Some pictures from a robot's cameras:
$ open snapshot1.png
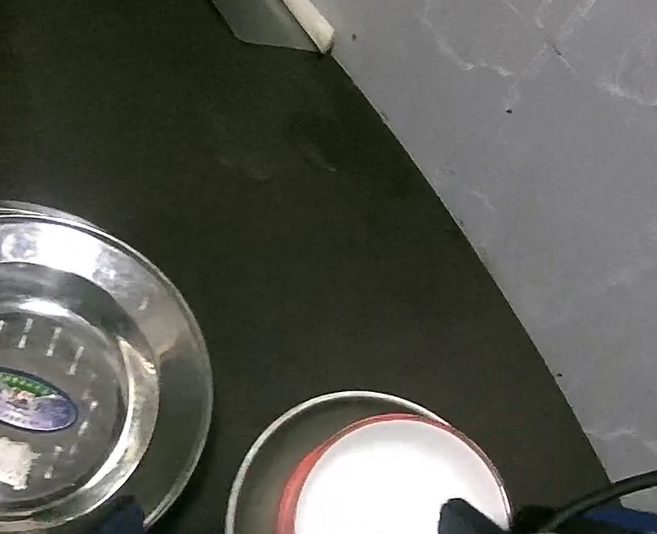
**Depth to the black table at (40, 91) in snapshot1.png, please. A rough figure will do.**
34cm.

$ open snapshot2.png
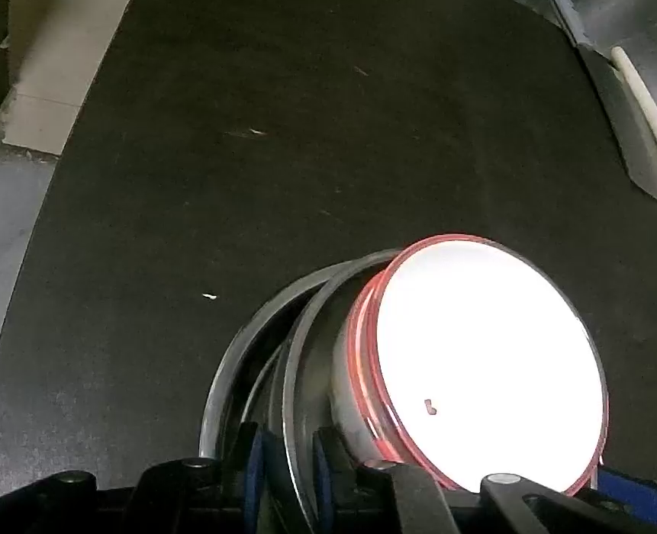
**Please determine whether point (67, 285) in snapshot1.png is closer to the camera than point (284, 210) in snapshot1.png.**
Yes.

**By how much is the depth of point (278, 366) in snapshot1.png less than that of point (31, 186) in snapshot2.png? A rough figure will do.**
72cm.

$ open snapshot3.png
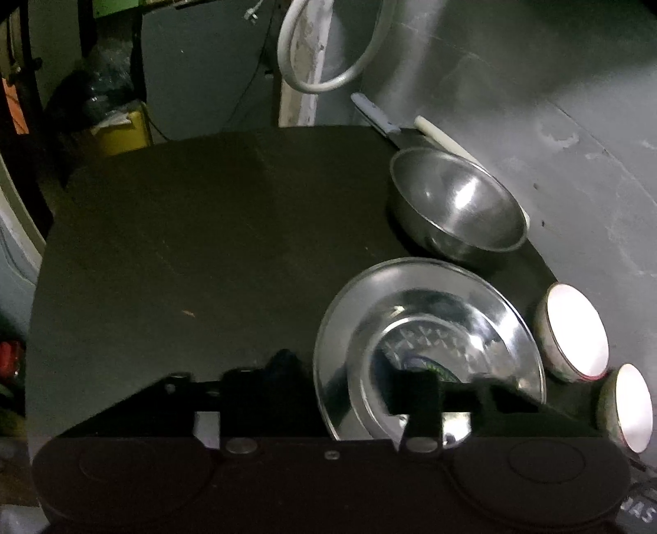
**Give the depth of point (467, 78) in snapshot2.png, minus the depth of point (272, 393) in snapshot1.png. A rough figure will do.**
11cm.

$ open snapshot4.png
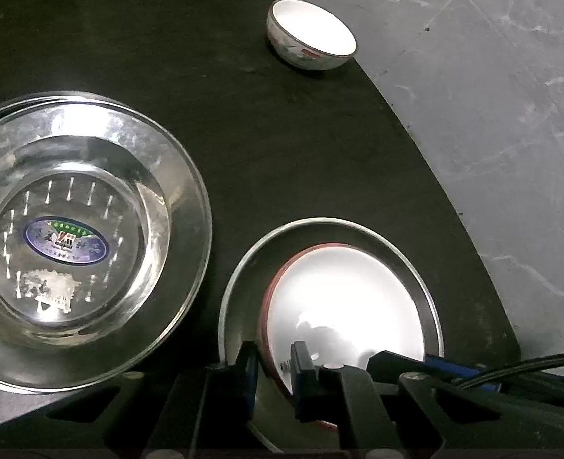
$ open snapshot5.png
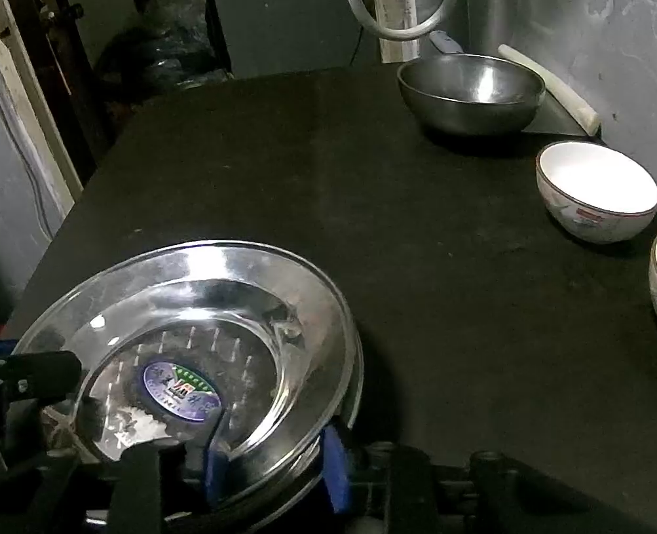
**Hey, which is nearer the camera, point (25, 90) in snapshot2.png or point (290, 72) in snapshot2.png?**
Point (290, 72) in snapshot2.png.

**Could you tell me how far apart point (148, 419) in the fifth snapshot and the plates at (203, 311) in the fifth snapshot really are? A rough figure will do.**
6cm.

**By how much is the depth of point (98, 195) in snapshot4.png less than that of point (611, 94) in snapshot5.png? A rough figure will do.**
17cm.

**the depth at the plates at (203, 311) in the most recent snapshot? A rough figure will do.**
22cm.

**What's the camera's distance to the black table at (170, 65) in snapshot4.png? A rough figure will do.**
27cm.

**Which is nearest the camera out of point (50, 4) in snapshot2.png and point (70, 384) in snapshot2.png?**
Point (70, 384) in snapshot2.png.

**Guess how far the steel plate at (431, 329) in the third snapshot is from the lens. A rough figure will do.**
19cm.

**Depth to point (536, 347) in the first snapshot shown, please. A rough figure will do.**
41cm.

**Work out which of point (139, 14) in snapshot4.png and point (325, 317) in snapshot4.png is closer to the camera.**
Point (325, 317) in snapshot4.png.

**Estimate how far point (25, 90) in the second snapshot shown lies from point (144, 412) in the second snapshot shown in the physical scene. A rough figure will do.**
118cm.

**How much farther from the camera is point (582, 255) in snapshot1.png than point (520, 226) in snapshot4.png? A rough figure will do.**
8cm.

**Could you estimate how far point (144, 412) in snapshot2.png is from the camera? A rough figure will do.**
18cm.

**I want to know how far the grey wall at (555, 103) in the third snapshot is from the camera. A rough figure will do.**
21cm.

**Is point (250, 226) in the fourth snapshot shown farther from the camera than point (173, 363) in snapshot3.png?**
Yes.

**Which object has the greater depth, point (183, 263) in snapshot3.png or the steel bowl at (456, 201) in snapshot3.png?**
The steel bowl at (456, 201) in snapshot3.png.

